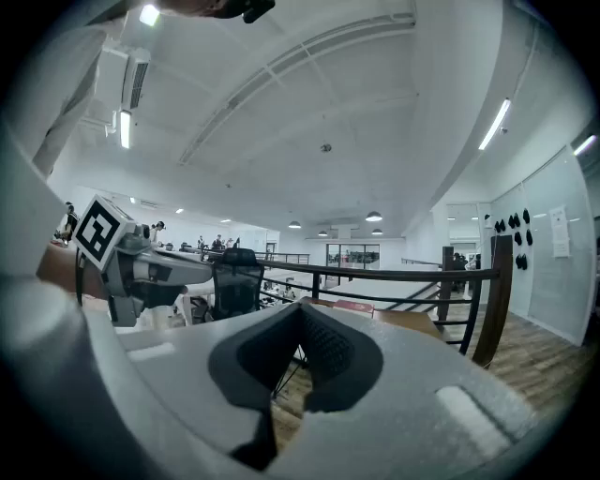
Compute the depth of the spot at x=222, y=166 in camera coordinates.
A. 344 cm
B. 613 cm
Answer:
A
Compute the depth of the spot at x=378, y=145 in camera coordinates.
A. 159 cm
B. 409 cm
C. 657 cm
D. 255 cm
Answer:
D
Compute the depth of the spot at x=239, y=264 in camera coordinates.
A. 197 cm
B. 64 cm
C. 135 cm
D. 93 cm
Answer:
C
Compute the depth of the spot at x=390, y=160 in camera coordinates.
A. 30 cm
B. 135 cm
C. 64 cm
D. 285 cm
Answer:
D
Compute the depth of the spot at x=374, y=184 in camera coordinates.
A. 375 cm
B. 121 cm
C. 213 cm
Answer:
A
